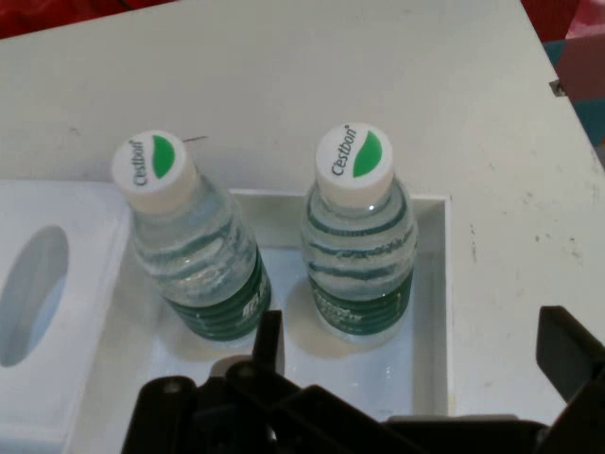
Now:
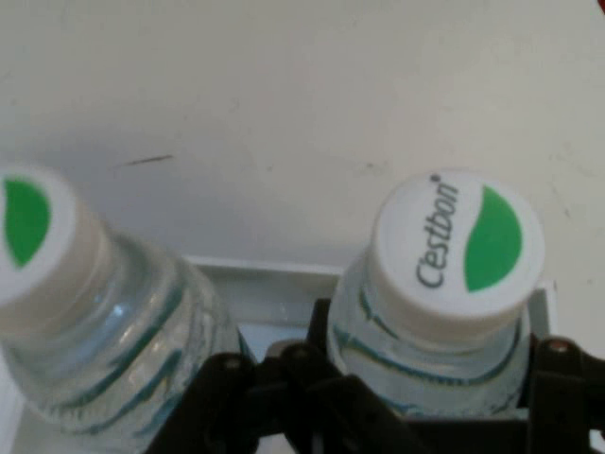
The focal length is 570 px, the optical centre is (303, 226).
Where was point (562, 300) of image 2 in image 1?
[485, 225]
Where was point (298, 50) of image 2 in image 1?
[298, 56]
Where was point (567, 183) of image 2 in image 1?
[494, 144]
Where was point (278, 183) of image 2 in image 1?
[282, 152]
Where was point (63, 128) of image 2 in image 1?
[127, 119]
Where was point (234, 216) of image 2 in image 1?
[251, 176]
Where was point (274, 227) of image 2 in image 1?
[279, 183]
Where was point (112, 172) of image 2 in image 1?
hidden
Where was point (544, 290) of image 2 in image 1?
[444, 201]
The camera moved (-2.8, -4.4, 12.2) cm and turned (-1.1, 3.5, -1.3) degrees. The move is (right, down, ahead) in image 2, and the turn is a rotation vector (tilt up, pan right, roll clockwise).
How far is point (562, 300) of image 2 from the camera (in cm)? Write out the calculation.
Same point in image 1: (485, 225)
Lens distortion: small
Corrected for the turn = (485, 225) rotated by (1.1, -3.5, 1.3) degrees = (447, 218)
Shift in x = 447 - 562 = -115 px
Pixels from centre = 447 - 303 = 144 px
Depth = (focal length * move right - pixels from centre * move ahead) / shift = (570 * (-2.8) - 144 * 12.2) / (-115) = (-1596 - 1756.8) / (-115) = -3352.8 / (-115) = 29.2 cm
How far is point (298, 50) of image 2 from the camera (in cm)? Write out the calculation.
Same point in image 1: (298, 56)
Lens distortion: small
Corrected for the turn = (298, 56) rotated by (1.1, -3.5, 1.3) degrees = (267, 43)
Shift in x = 267 - 298 = -31 px
Pixels from centre = 267 - 303 = -36 px
Depth = (focal length * move right - pixels from centre * move ahead) / shift = (570 * (-2.8) - (-36) * 12.2) / (-31) = (-1596 - (-439.2)) / (-31) = -1156.8 / (-31) = 37.3 cm
